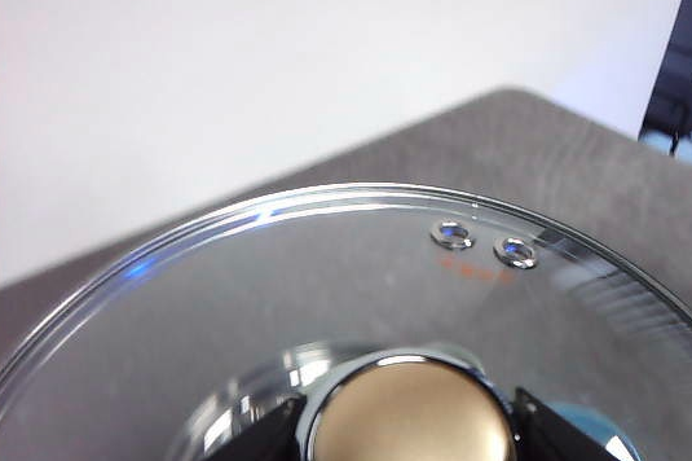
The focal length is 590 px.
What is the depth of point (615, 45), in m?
1.360
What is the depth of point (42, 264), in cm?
73.1
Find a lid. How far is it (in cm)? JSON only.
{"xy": [272, 290], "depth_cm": 18.8}
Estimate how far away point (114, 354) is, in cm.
17.0
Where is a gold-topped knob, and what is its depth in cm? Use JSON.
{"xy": [413, 451], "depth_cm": 10.0}
